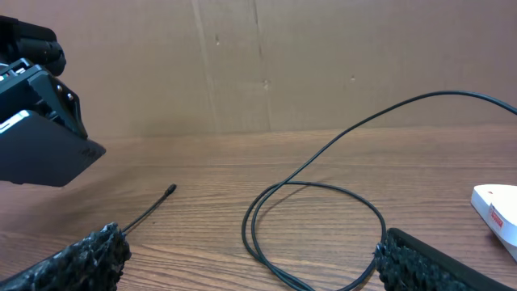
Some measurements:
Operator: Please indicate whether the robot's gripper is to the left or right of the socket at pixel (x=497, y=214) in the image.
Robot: left
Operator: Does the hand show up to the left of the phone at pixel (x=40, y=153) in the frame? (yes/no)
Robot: no
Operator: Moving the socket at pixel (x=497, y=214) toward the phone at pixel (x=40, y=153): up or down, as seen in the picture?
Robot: up
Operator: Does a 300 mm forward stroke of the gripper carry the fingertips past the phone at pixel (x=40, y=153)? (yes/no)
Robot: yes
